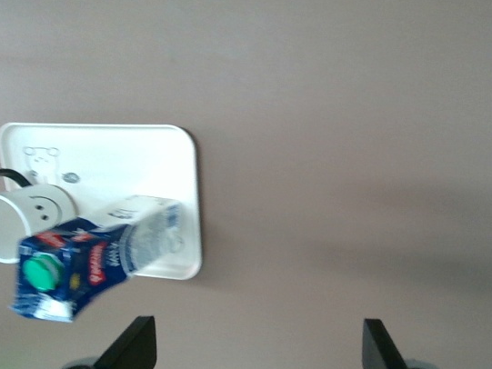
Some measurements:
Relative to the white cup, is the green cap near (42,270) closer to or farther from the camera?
closer

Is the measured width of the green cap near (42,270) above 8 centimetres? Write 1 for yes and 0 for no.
0

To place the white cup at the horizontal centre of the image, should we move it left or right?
right

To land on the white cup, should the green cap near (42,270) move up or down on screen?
up

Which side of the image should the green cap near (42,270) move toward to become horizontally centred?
right

